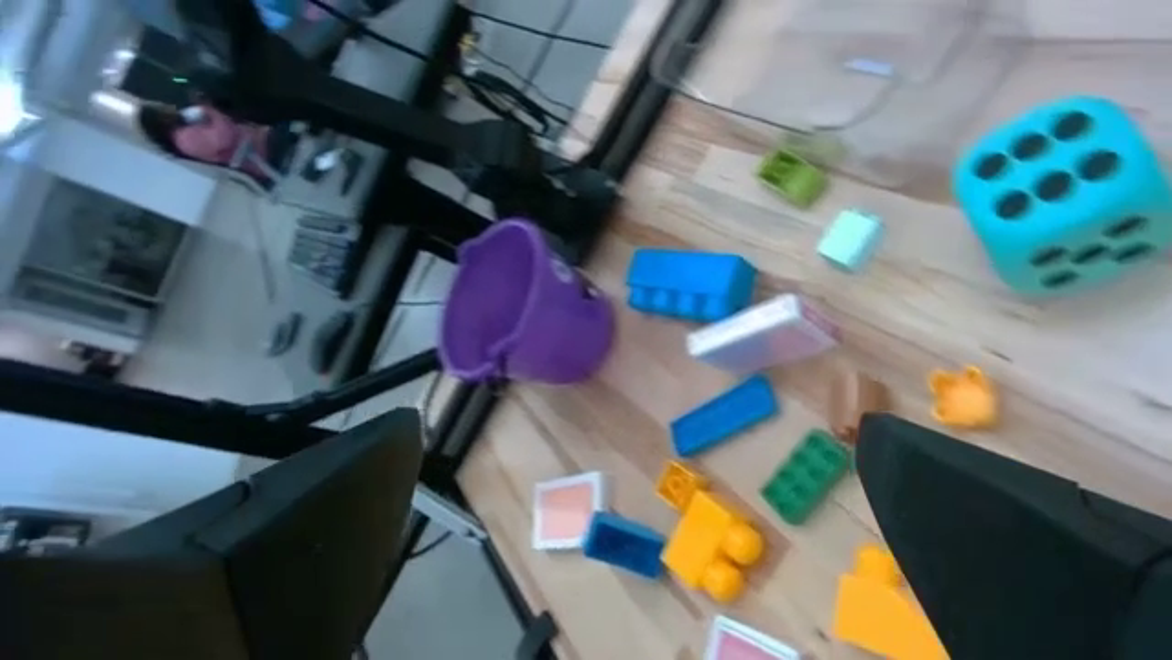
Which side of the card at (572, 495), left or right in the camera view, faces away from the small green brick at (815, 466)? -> Left
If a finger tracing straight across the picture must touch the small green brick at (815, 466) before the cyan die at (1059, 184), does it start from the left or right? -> Left
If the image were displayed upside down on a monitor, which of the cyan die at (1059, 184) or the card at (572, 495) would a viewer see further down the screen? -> The cyan die
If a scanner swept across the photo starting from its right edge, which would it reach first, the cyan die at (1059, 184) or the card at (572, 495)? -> The cyan die
